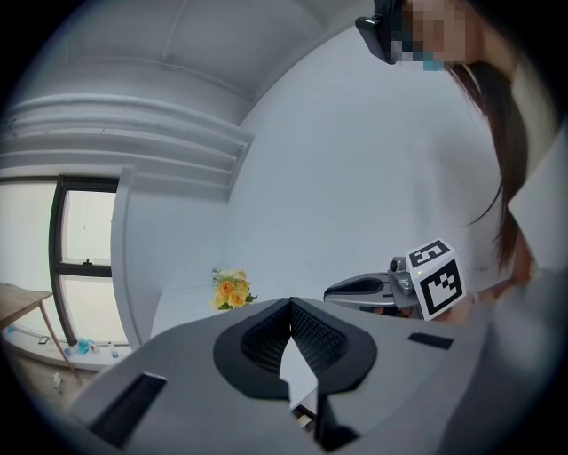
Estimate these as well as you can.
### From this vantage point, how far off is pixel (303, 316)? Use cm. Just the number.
8.2

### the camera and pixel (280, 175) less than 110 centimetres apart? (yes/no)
Yes.

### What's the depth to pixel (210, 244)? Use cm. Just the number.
111.1

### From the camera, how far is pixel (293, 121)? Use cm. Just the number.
60.3

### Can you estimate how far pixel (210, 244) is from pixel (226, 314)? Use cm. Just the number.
121.4

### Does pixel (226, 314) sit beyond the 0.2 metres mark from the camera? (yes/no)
No.

